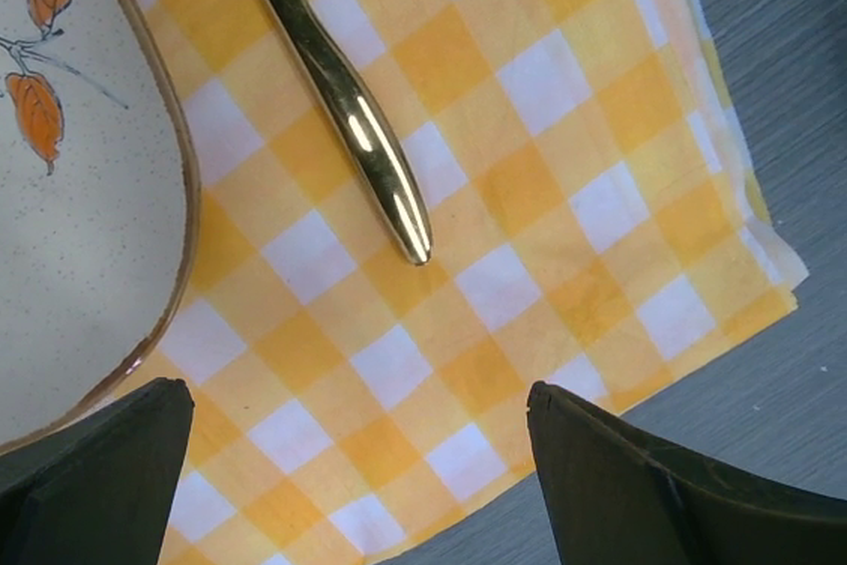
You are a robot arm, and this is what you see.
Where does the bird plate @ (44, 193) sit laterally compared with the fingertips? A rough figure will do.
4 in left, roughly.

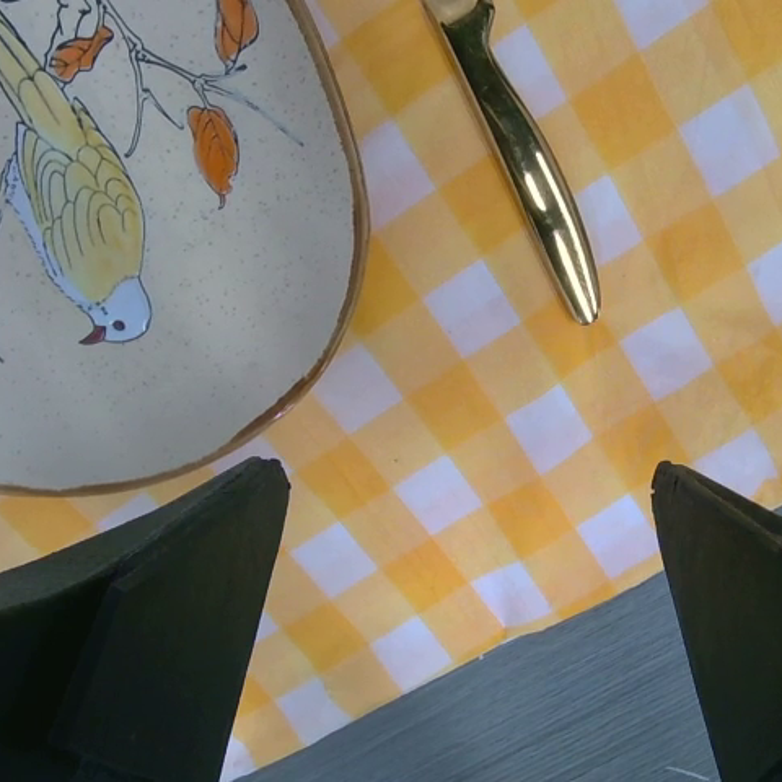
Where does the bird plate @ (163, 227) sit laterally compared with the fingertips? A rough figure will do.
4 in left, roughly.

